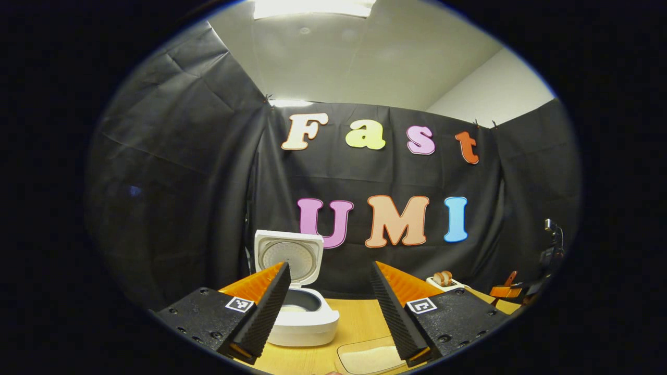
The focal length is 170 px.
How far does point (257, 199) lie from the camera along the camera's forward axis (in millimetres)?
834

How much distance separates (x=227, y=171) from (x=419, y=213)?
3.297 feet

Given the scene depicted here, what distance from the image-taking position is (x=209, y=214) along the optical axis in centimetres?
57.8

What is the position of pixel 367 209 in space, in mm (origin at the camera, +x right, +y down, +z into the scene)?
(170, 107, 807)

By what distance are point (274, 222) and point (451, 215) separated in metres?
0.98

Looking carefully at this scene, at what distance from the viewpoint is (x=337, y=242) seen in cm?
80.0

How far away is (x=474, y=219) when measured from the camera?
701 mm

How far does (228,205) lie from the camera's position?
70.8 cm

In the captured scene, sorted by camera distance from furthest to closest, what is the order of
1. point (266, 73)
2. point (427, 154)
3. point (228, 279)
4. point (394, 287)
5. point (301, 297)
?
point (266, 73), point (427, 154), point (228, 279), point (301, 297), point (394, 287)

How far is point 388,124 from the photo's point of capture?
910 millimetres

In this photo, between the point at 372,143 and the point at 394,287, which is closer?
the point at 394,287

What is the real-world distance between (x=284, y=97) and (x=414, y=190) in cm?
229.8

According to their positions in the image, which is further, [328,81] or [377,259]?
[328,81]

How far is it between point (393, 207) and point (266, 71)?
7.459 ft

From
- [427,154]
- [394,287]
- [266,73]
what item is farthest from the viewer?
[266,73]

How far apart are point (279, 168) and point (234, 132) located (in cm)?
35.7

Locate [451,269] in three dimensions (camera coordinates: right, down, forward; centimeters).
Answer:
(63.9, 48.6, 63.9)

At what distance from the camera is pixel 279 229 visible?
855 millimetres

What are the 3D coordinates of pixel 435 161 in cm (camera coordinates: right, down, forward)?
(59.3, -19.0, 82.0)

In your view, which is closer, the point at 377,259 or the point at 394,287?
the point at 394,287

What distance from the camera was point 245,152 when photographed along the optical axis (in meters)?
0.83

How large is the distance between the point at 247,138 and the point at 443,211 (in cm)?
121.2

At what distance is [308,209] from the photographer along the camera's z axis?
0.86 m
